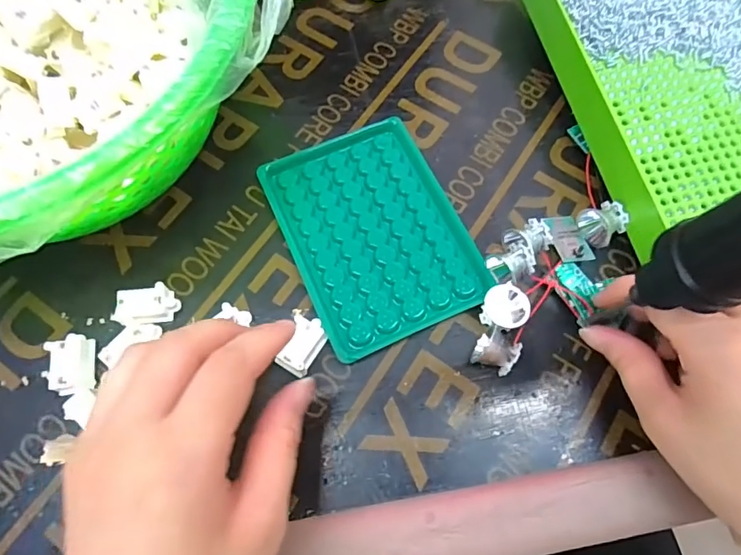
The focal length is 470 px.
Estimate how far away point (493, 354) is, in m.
0.231
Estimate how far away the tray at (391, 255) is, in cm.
27.1
